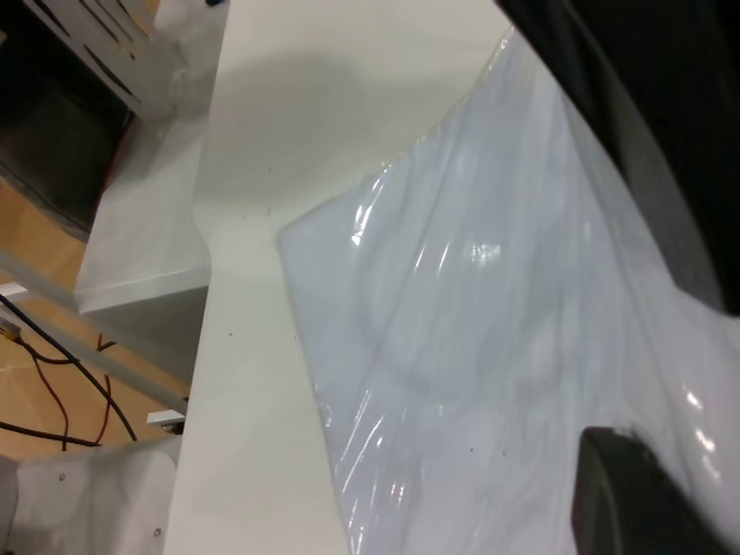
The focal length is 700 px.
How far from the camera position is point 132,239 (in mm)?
894

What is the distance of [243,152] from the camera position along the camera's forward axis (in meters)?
0.426

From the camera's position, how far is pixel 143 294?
0.862 metres

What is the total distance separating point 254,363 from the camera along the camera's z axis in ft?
1.152

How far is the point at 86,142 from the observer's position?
944 mm

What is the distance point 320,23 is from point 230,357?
22.0 cm

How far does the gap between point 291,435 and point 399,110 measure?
181 mm

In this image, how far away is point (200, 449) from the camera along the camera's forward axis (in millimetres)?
343

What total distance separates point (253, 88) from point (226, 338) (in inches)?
6.68

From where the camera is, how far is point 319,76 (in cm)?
42.1

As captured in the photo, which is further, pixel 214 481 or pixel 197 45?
pixel 197 45

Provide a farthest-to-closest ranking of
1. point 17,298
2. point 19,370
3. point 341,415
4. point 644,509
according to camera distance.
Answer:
1. point 19,370
2. point 17,298
3. point 341,415
4. point 644,509

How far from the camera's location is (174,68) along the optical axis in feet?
3.234

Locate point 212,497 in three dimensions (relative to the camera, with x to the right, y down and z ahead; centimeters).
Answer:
(-7.0, 9.9, 32.7)

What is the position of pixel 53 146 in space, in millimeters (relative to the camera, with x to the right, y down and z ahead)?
(-402, -177, 919)

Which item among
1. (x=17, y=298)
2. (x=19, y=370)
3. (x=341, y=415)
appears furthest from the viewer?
(x=19, y=370)

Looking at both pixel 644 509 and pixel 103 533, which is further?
pixel 103 533

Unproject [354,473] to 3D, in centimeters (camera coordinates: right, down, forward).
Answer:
(-0.4, 7.8, 28.6)

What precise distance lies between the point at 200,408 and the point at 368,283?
112mm

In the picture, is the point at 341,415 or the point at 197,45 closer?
the point at 341,415

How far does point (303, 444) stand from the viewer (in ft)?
1.038

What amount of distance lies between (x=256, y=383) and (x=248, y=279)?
2.45 inches

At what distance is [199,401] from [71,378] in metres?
1.149
